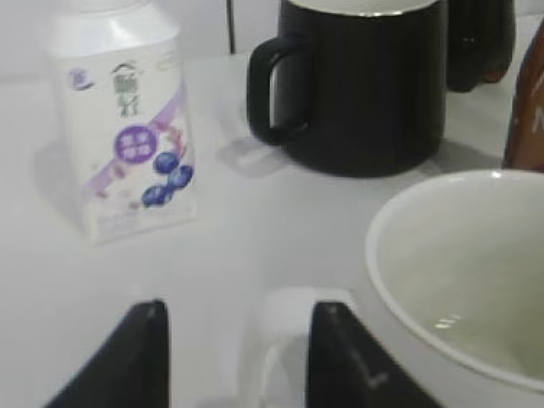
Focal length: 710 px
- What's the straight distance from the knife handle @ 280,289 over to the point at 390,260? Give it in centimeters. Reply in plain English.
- I'd need a view that shows the knife handle, and this one doesn't.
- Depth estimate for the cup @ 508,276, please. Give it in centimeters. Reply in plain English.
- 22.2 centimetres from the camera.
